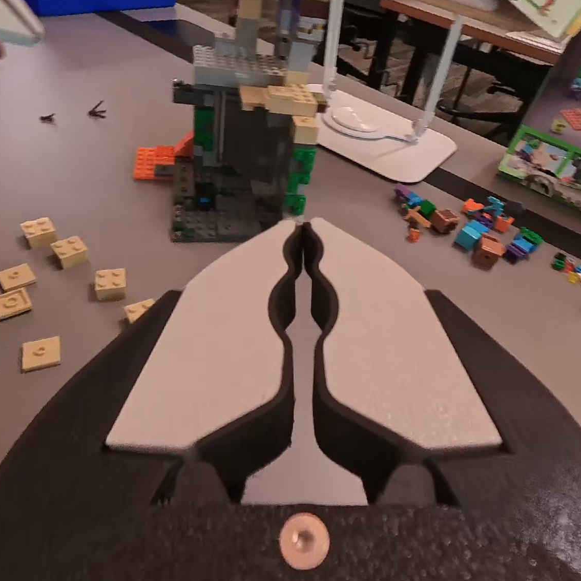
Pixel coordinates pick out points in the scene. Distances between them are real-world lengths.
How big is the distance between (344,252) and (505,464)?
6.0 centimetres

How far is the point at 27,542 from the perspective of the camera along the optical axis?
0.189ft

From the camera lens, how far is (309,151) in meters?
0.277

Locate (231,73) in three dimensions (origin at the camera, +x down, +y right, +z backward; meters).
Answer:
(-0.162, -0.043, -0.290)

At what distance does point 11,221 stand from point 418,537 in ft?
1.051

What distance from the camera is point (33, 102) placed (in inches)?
15.92

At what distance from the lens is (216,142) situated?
1.141 ft

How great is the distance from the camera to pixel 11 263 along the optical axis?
0.260m

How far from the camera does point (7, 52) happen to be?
47.9cm

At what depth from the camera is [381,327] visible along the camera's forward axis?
86 mm

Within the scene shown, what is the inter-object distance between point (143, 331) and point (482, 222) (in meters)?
0.344

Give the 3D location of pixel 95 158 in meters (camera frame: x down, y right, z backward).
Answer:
(-0.117, -0.168, -0.353)

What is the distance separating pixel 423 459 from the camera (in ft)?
0.213

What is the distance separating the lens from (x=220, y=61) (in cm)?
29.4

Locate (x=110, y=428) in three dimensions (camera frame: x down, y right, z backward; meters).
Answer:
(0.021, -0.029, -0.070)
